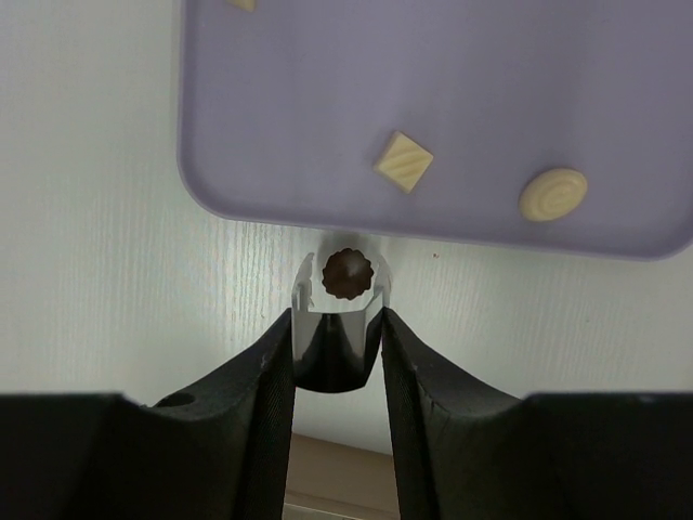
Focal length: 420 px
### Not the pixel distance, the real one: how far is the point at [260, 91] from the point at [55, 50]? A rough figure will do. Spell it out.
Five inches.

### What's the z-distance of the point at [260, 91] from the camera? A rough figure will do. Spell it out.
Ten inches.

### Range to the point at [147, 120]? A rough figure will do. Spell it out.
Ten inches.

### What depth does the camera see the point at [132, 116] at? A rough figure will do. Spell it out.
Ten inches.

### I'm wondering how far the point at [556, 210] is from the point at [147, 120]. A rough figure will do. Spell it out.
Ten inches.

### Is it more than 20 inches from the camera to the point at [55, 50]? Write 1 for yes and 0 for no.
0

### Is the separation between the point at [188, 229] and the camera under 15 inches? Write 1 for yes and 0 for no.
1

